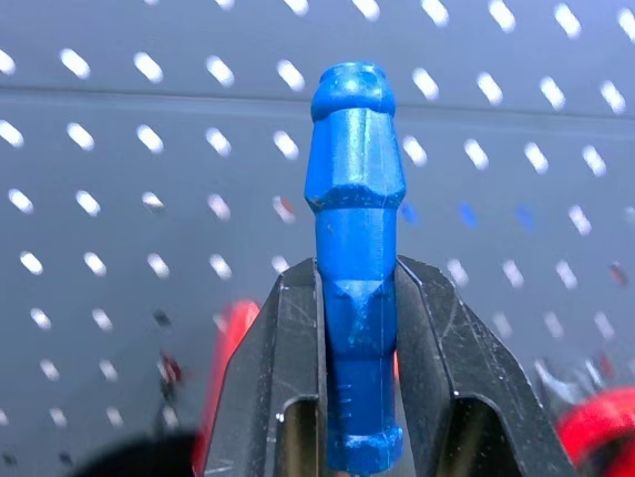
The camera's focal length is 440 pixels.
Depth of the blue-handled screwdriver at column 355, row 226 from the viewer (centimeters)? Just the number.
9.0
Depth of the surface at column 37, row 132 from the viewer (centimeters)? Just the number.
16.9
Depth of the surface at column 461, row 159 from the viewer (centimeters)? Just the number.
18.3
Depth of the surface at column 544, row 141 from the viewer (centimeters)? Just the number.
18.4
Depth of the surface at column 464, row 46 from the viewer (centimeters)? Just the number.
17.3
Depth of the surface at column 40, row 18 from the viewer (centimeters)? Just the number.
16.0
